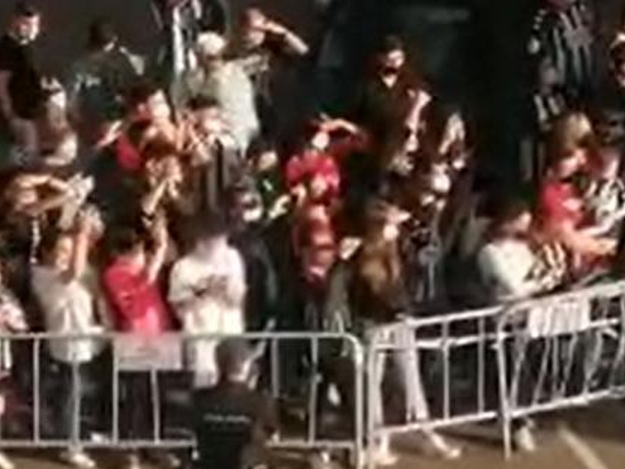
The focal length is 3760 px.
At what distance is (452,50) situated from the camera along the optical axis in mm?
24272

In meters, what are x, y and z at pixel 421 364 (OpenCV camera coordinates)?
(0.57, 0.68, 19.74)

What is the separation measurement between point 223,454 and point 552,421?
3603mm

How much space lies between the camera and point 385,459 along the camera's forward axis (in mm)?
19860

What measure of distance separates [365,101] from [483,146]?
147 cm

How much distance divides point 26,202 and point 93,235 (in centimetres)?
54

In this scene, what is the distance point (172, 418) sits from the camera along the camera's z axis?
19829mm

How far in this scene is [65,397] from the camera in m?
19.8

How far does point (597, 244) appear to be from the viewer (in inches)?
793

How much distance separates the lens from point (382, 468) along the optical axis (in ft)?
65.0

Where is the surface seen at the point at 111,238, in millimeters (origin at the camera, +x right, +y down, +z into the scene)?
(-1049, 20, 19666)

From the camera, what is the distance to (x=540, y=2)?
2548 centimetres

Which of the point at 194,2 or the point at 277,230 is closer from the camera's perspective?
the point at 277,230

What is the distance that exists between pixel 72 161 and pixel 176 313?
2265 mm

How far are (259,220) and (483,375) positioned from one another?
4.98ft

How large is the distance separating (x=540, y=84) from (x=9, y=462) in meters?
4.91

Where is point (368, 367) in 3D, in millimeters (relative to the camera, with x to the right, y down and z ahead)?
(291, 687, 19436)

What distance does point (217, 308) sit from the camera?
19540 millimetres

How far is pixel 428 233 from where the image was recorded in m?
20.3

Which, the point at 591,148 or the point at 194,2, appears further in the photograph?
the point at 194,2

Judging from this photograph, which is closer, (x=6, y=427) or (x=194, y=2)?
(x=6, y=427)
